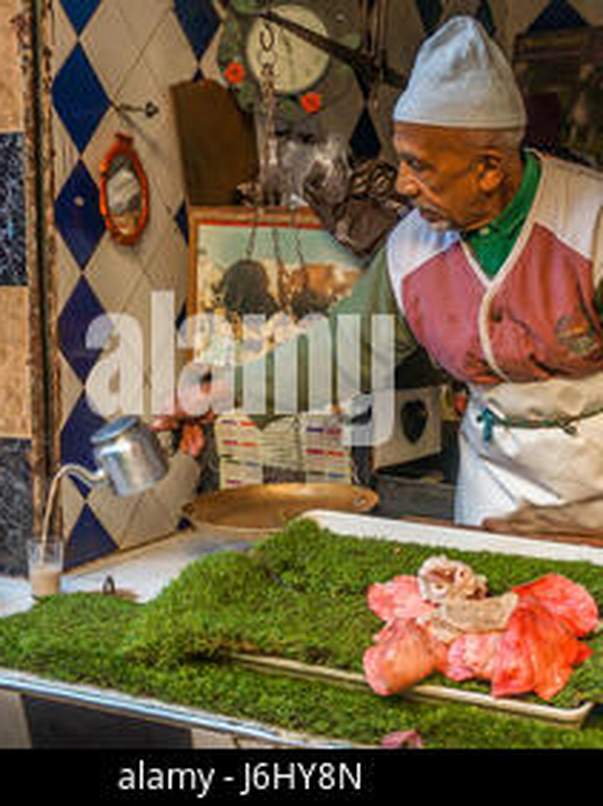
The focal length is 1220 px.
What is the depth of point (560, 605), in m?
1.88
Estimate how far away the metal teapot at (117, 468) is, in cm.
218.6
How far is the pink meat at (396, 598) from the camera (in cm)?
193.4
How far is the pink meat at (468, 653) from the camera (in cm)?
173.9
